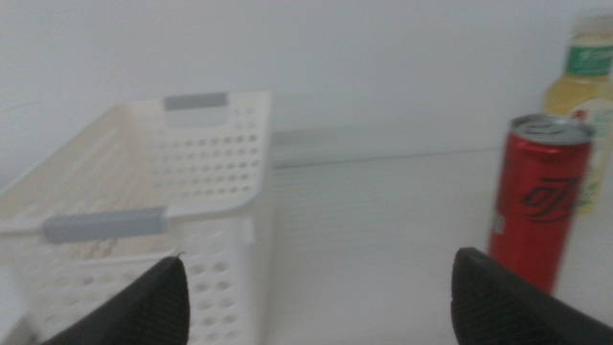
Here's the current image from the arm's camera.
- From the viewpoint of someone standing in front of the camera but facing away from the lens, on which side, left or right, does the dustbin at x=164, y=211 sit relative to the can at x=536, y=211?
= left
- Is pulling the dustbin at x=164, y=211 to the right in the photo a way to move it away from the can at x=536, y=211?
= no
